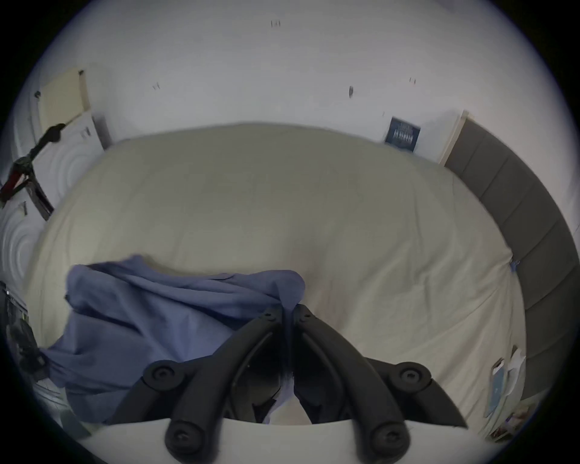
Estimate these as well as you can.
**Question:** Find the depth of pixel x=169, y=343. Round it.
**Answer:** about 14 cm

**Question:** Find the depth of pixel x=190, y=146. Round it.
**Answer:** about 49 cm

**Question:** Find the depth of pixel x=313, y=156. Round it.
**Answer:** about 45 cm

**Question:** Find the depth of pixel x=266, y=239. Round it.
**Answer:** about 26 cm

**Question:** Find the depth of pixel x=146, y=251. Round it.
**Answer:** about 23 cm

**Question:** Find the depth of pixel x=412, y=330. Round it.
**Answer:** about 18 cm

